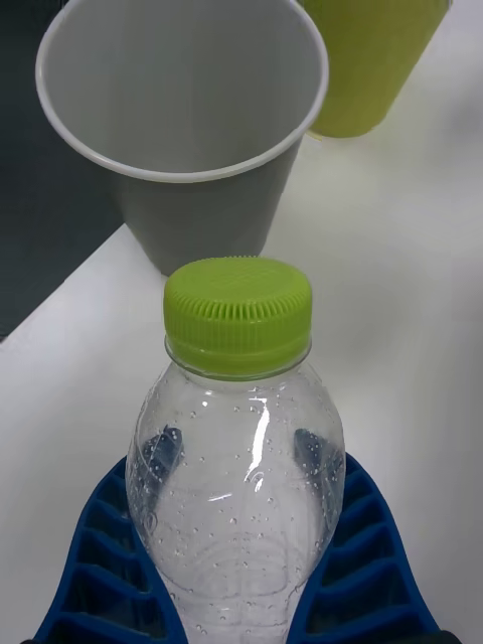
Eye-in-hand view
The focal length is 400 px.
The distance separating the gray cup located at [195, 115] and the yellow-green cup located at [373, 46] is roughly 20.0cm.
